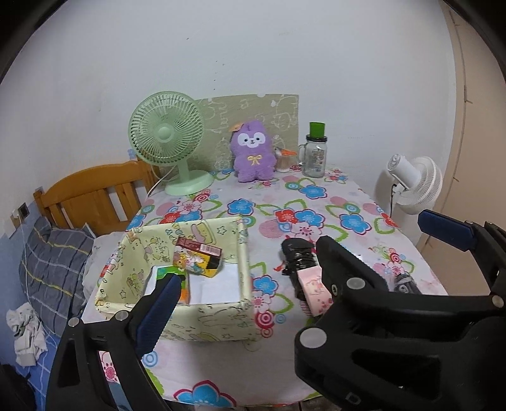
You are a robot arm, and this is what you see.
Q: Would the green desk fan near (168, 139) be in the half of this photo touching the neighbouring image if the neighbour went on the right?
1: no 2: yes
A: 1
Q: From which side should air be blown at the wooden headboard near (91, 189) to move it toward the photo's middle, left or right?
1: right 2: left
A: 2
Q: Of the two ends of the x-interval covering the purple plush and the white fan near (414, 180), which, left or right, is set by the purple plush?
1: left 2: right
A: 1
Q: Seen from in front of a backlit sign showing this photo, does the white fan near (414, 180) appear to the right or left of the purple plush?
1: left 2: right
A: 2
